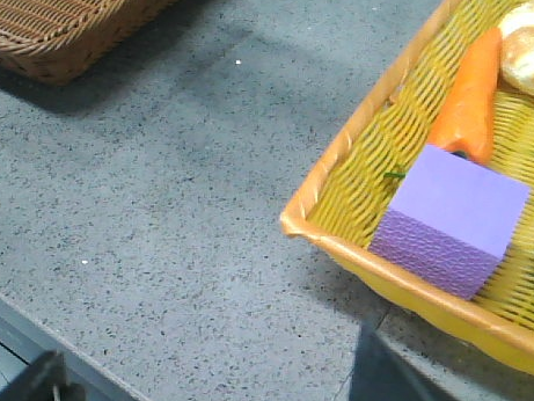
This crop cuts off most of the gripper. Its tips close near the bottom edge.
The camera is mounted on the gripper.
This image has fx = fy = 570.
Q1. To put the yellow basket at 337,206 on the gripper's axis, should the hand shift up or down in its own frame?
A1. In the gripper's frame, the vertical direction toward the yellow basket at 337,206 is down.

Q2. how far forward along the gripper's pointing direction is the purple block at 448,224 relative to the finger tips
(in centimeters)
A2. Still 17.8 cm.

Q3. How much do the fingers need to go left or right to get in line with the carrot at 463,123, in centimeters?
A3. I'd say 16.8 cm to the right.

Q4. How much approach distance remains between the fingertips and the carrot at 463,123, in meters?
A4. 0.282 m from the fingertips.

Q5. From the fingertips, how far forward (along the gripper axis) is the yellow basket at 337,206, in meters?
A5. 0.220 m more.

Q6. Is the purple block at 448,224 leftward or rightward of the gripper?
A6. It's right for the purple block at 448,224.

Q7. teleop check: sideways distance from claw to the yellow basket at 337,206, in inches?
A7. For the yellow basket at 337,206: 2.9 in to the right.

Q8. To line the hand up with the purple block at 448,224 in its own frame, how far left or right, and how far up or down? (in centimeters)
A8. The in-plane displacement from the gripper axis to the purple block at 448,224 amounts to 12.2 cm to the right and 2.9 cm down.

